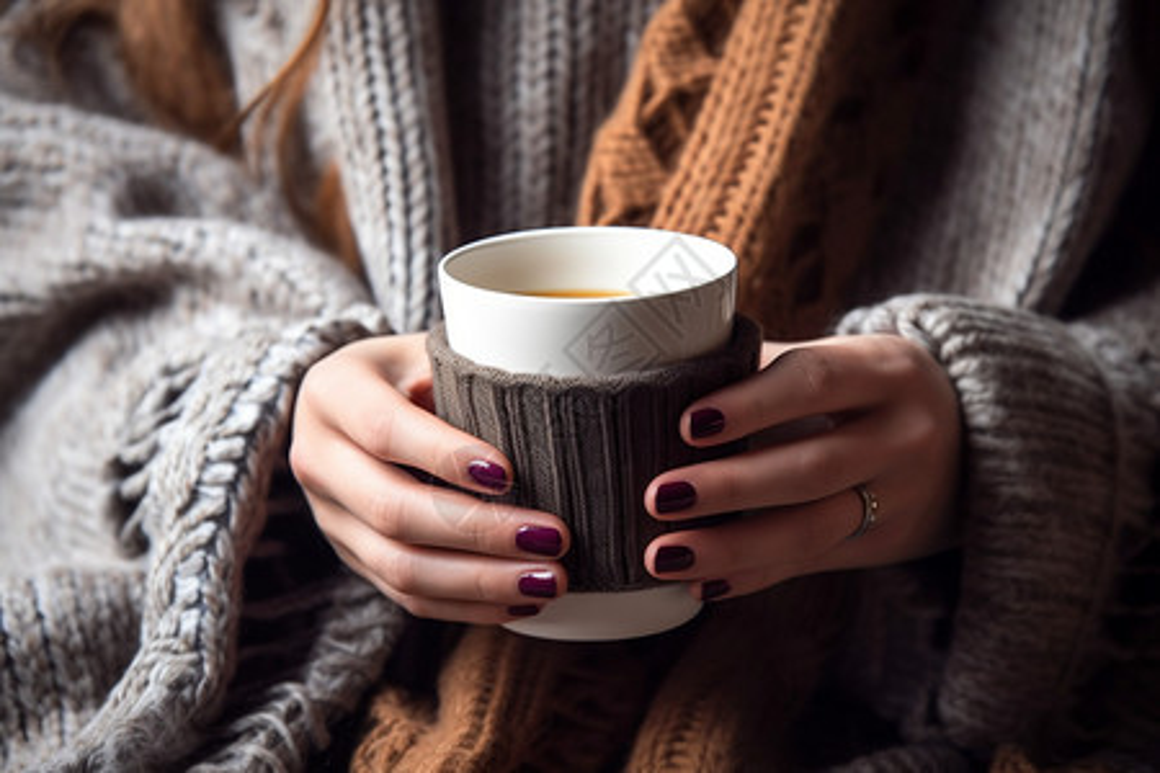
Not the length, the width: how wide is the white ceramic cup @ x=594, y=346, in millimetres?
79 mm.
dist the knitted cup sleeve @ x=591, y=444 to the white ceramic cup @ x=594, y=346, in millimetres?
30 mm.
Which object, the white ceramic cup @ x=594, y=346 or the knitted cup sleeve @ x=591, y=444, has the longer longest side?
The white ceramic cup.
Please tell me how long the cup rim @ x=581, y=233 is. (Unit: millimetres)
89 mm.
